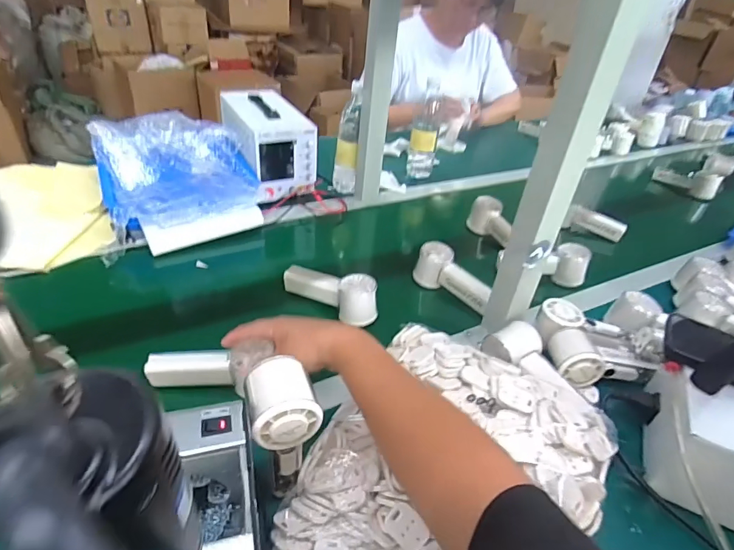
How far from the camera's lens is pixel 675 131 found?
4.541 feet

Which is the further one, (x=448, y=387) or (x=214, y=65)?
(x=214, y=65)

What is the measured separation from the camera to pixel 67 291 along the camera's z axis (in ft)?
2.128

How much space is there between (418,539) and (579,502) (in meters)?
0.161

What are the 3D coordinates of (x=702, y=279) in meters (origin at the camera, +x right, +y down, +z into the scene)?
(0.528, 0.007, 0.696)

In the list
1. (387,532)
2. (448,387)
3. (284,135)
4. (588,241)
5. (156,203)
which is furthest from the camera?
(588,241)

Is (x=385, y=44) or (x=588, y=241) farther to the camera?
(x=588, y=241)

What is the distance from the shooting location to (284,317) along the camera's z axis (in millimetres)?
478

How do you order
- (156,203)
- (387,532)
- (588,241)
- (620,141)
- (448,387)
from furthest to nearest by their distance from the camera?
(620,141), (588,241), (156,203), (448,387), (387,532)

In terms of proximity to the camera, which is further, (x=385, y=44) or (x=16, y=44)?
(x=16, y=44)

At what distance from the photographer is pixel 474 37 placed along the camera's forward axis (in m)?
1.291

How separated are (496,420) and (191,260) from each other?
561 millimetres

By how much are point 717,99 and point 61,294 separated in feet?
6.598

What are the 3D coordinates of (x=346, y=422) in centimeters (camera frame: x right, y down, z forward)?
(-2.2, 15.7, 47.1)

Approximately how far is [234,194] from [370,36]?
1.163 feet

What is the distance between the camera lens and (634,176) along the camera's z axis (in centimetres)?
141.5

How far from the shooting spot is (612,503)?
463mm

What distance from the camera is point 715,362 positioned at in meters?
0.453

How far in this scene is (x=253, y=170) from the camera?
0.846m

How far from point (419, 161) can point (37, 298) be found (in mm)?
765

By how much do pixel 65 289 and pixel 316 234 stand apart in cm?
49.5

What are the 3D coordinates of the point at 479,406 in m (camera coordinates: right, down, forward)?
(0.121, 0.141, 0.475)

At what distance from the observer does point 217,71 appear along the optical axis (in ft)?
7.772
